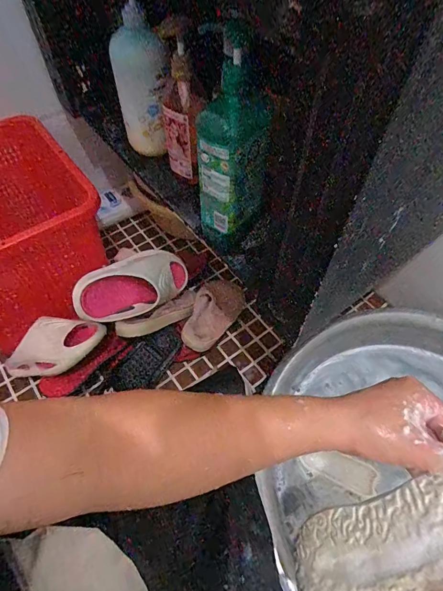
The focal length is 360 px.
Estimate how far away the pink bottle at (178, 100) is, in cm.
56.0
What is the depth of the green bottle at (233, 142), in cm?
45.2
